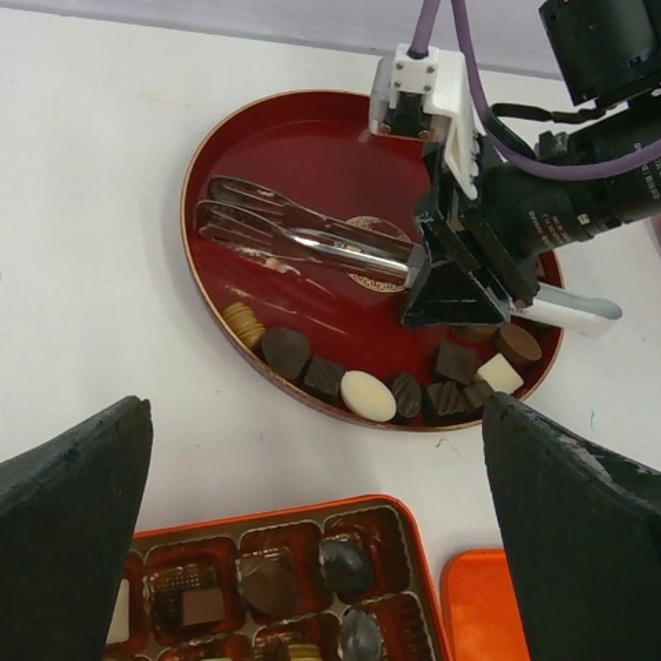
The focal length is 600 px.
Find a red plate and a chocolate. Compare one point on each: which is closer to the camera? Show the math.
Red plate: pixel (307, 152), depth ≈ 48.7 cm
Chocolate: pixel (368, 395), depth ≈ 37.6 cm
Depths: 37.6 < 48.7
Closer: chocolate
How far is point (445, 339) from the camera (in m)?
0.43
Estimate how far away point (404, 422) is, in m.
0.38
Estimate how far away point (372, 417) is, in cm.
37.0
